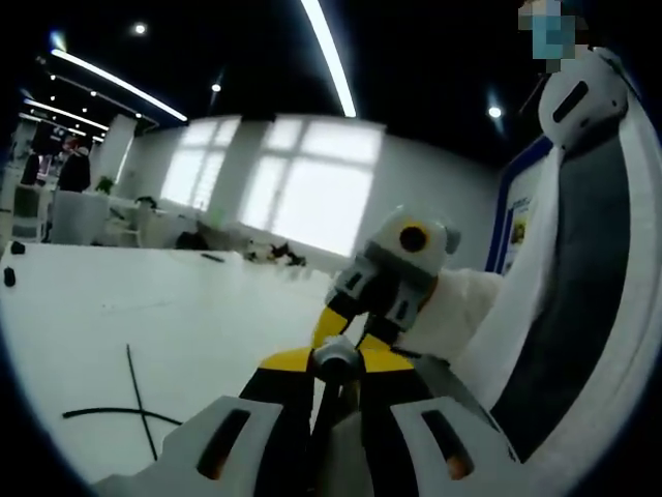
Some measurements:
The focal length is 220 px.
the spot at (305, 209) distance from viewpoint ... 2.51 meters.
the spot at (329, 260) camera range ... 2.46 meters.
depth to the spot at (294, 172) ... 2.55 meters.
